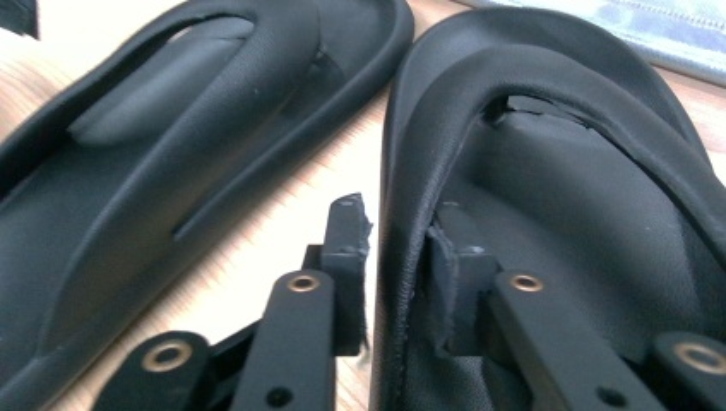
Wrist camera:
<question>The spot at (24, 345) and the spot at (608, 45): which of them is farther from the lens?</question>
<answer>the spot at (608, 45)</answer>
<question>Which one's nearer, the spot at (189, 249) or the spot at (437, 110)?</question>
<answer>the spot at (437, 110)</answer>
<question>Say the depth of the spot at (228, 163).</question>
<answer>0.142 meters</answer>
<question>What distance separates the spot at (324, 197) from the camera?</question>
<answer>0.168 meters</answer>
<question>Give the depth of the spot at (119, 105) relative to the camera.</question>
<answer>0.184 meters</answer>
